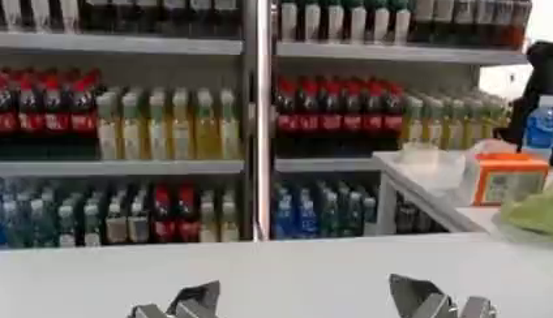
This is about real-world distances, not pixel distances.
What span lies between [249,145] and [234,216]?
27.6cm

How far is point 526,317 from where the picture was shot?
0.464 meters

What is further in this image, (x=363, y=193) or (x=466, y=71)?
(x=466, y=71)

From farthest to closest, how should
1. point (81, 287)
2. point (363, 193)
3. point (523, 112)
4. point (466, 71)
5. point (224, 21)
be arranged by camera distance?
1. point (466, 71)
2. point (363, 193)
3. point (224, 21)
4. point (523, 112)
5. point (81, 287)

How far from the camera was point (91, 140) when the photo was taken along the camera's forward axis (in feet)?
4.415

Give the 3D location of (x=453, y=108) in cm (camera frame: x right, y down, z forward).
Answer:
(59.8, -16.9, 144.8)

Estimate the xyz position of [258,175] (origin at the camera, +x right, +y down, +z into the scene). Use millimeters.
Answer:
(-50, 50, 1277)

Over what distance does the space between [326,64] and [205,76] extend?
457 millimetres

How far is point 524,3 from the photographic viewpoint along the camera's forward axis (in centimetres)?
141.9

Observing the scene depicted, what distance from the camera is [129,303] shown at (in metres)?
0.481

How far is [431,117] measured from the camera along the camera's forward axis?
144.2 centimetres

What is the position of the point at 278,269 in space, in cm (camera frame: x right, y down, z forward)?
(0.3, 14.6, 56.5)

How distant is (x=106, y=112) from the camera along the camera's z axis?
131.8cm

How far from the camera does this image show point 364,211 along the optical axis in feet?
4.824

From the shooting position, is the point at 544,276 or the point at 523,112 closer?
the point at 544,276

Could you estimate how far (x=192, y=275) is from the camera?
54.1 centimetres

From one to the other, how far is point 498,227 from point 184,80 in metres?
1.246

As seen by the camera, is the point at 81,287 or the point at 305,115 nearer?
the point at 81,287

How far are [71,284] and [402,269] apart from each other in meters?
0.423

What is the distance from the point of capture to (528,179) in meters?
0.822

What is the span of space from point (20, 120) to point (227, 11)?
68.2 cm

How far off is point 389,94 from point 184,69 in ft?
2.456

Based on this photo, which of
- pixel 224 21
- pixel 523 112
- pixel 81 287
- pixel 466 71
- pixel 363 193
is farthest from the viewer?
pixel 466 71
